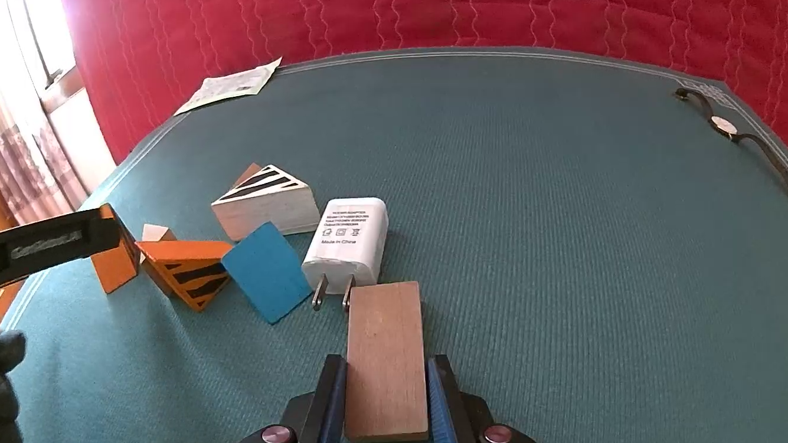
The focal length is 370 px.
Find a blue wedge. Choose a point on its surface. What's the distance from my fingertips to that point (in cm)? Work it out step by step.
Where the fingertips would meet: pixel (388, 370), depth ≈ 12.9 cm
Blue wedge: pixel (266, 271), depth ≈ 15.8 cm
Forward = object depth - fingertip depth = 15.8 - 12.9 = 2.9 cm
Right of the fingertips ≈ -5.4 cm
Down from the fingertips ≈ -3.6 cm
Total distance = sqrt(forward^2 + right^2 + down^2) = sqrt(2.9^2 + (-5.4)^2 + (-3.6)^2) = 7.1 cm
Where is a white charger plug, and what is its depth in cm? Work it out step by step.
Location: (349, 242)
Edges: (309, 246), (380, 260)
Span in the image = sqrt((380 - 309)^2 + (260 - 246)^2) = 72 px
Physical span ≈ 3.1 cm
Distance from the camera = focal length * physical span / span in the image = 370 * 3.1 / 72 = 15.9 cm
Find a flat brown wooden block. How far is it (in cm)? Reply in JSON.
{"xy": [384, 354], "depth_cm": 12.3}
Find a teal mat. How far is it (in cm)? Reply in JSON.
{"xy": [589, 284], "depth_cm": 14.3}
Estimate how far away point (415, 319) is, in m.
0.131
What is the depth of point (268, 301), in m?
0.157
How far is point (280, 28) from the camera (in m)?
0.422
